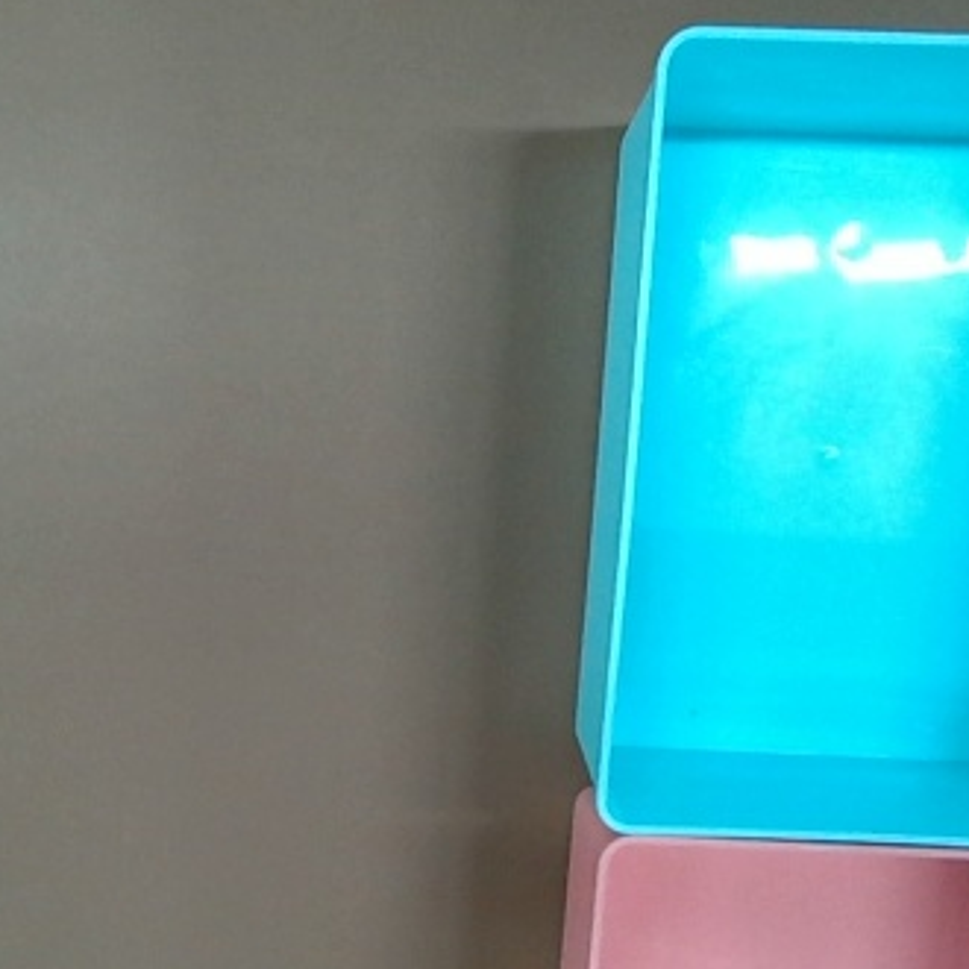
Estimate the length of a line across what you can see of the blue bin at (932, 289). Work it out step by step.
Physical size: about 31.9 cm
Edge pixels: (898, 840), (934, 37)
Apparent size = sqrt((934 - 898)^2 + (840 - 37)^2) = 804 px
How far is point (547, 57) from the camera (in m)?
0.515
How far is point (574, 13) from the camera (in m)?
0.512
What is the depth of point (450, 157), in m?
0.524
